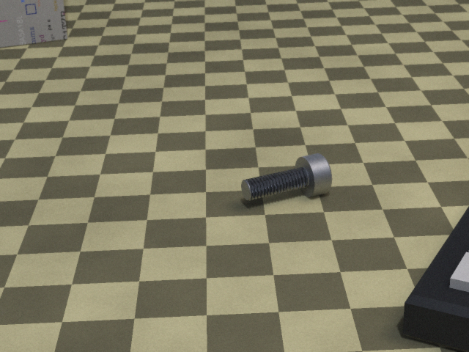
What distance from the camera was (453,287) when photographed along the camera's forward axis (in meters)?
0.242

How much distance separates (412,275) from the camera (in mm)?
277

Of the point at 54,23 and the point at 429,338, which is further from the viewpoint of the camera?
the point at 54,23

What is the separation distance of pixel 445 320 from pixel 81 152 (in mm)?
192

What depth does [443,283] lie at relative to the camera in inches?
9.65

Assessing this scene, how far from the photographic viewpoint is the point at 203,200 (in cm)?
33.0

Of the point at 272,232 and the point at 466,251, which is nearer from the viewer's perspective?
the point at 466,251

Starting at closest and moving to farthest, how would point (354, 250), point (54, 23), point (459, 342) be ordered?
point (459, 342)
point (354, 250)
point (54, 23)

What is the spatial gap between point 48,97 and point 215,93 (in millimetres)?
83

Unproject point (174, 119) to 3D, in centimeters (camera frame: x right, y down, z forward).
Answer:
(-2.7, -2.6, 40.9)

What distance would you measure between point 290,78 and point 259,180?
0.149 metres

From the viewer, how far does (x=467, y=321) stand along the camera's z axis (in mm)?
233

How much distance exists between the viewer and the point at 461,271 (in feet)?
0.803

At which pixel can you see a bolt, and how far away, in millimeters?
(301, 177), 323 millimeters

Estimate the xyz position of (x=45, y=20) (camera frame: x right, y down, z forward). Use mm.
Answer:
(-113, -93, 532)

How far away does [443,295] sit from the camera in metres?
0.240

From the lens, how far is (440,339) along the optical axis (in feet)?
0.786

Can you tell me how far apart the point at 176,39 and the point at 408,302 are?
12.80 inches
